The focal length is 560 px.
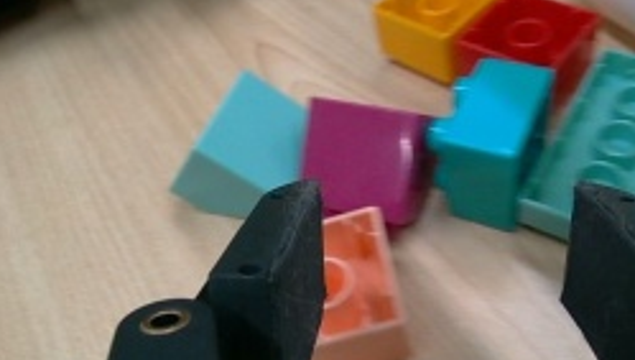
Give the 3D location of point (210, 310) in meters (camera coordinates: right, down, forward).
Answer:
(-0.013, 0.017, 0.073)

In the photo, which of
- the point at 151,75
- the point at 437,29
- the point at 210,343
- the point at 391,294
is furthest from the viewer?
the point at 151,75

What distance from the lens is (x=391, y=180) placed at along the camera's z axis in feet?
0.463

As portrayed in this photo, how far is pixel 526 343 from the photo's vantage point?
124mm

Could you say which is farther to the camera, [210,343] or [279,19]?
[279,19]

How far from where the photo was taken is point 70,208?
195mm

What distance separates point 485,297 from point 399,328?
3.3cm

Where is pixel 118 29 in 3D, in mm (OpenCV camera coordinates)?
(-85, -65, 260)

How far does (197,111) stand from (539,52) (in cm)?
12.1

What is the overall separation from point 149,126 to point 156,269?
0.064 metres

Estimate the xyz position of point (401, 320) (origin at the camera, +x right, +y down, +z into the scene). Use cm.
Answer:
(1.8, 2.9, 11.3)

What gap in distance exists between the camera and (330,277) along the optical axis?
5.12 inches

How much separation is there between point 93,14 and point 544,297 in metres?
0.237

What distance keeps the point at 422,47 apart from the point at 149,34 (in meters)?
0.128

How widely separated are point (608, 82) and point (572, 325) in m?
0.077

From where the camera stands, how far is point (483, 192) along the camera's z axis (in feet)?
0.449

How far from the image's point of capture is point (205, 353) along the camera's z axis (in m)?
0.065

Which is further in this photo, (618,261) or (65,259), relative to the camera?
(65,259)

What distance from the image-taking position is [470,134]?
0.129 m

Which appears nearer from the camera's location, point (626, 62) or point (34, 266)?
point (626, 62)

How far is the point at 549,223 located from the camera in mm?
134

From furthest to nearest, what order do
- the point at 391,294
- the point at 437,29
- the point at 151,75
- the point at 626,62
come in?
the point at 151,75 > the point at 437,29 > the point at 626,62 > the point at 391,294

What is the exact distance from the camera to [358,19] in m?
0.222
